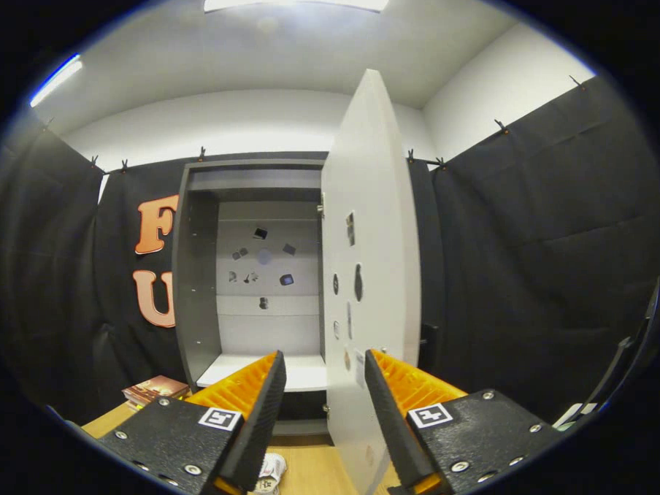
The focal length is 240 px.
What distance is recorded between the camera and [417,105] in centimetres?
167.5

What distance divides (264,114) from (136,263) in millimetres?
1310

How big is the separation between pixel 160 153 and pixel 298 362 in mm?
1564

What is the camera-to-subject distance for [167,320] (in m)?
0.837

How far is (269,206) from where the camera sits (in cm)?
82.5

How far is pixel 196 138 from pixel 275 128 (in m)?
0.525

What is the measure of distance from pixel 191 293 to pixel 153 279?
0.566 metres

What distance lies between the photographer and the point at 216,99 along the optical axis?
130.8 cm

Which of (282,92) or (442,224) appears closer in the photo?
(442,224)

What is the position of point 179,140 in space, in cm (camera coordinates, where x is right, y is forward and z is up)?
(-98.2, 118.9, 81.6)

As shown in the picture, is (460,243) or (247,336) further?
(460,243)

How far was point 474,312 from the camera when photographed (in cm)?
91.6

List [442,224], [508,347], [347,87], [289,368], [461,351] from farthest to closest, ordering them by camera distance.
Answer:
[347,87] → [442,224] → [461,351] → [508,347] → [289,368]

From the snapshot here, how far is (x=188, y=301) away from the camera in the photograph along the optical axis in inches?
19.38

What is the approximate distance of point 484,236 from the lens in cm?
91.8

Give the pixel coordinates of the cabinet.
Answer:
(250, 288)

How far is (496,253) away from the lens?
85.0cm

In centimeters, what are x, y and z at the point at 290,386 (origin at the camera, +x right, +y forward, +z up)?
(-9.6, 48.2, -38.5)
